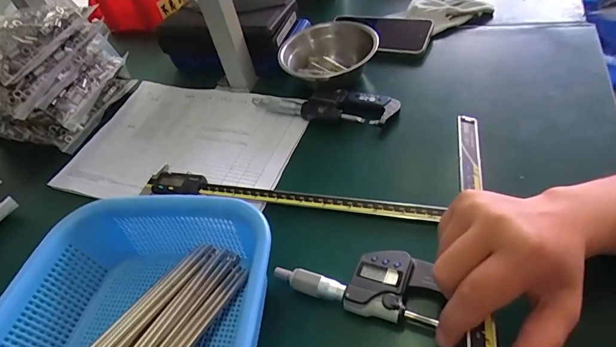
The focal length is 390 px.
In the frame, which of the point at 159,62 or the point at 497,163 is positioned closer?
the point at 497,163

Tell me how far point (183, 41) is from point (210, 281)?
358 millimetres

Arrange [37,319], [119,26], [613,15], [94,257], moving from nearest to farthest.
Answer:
[37,319]
[94,257]
[119,26]
[613,15]

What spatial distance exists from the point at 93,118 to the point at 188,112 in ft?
0.456

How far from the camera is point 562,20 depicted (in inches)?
20.65

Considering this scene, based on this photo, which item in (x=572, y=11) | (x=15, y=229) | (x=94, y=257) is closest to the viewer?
(x=94, y=257)

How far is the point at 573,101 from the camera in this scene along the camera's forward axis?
427 mm

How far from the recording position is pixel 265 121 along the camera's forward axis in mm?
498

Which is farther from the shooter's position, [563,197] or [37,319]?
[37,319]

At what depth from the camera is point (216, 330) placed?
32.6cm

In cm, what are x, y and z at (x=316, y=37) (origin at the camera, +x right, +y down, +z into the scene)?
(1.2, -18.5, 52.8)

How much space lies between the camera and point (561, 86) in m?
0.440

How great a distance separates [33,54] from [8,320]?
0.311m

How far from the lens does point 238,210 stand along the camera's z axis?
32.0 centimetres

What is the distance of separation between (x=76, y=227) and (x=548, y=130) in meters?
0.482

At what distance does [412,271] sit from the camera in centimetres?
31.6

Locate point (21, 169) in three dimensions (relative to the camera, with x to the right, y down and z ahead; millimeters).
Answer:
(-463, -7, 628)

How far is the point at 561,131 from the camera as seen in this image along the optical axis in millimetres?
417

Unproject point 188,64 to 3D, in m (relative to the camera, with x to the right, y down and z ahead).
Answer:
(-0.179, -0.163, 0.580)

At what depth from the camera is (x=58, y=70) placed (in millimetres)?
486

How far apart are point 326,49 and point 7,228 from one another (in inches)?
17.94

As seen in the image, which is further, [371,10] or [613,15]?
[613,15]

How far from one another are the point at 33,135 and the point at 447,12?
595 millimetres
